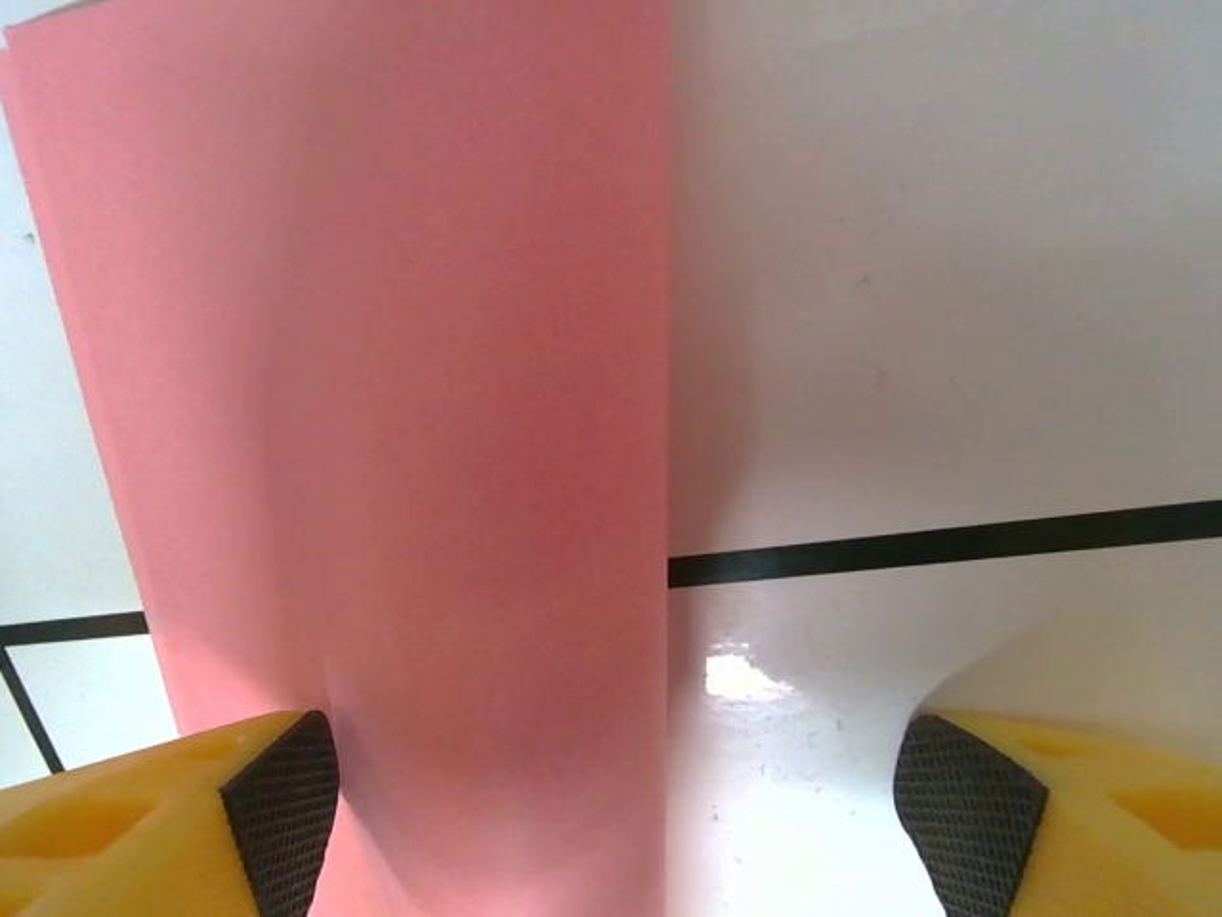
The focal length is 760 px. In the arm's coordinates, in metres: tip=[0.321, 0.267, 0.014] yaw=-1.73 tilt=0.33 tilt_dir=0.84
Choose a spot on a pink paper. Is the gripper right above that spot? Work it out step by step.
Pink paper: pixel (358, 237)
Where the gripper would land: (632, 732)
Gap right in the image ≈ -0.029 m
Gap up in the image ≈ 0.061 m
Image right, in the arm's axes = (cos(yaw), sin(yaw)) = (cos(-1.73), sin(-1.73)) = (-0.159, -0.987)
Image up, in the arm's axes = (-sin(yaw), cos(yaw)) = (0.987, -0.159)
Move = gap right × image right + gap up × image up = -0.029 × (-0.159, -0.987) + 0.061 × (0.987, -0.159) = (0.065, 0.019) m
Target = tip + move = (0.321, 0.267) + (0.065, 0.019) = (0.386, 0.286) m
Length of the move = √(0.065² + 0.019²) = 0.068 m
Lined up (within 0.02 m)? 0.068 ≥ 0.02, so no
